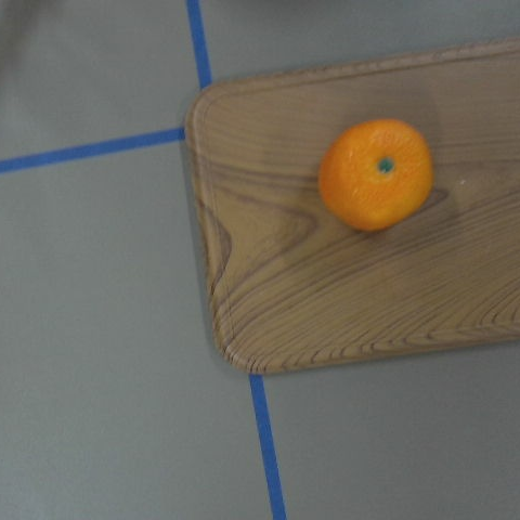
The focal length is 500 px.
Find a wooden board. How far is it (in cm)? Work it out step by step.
Position in the image: (309, 291)
Edges: (360, 63), (400, 353)
Apparent size = sqrt((400 - 360)**2 + (353 - 63)**2) = 293 px
True size ~ 21.7 cm
Distance from the camera = focal length * true size / apparent size = 500 * 21.7 / 293 = 37.0 cm
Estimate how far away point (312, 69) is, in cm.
37.6
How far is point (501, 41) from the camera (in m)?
0.37
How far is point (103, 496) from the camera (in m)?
0.38
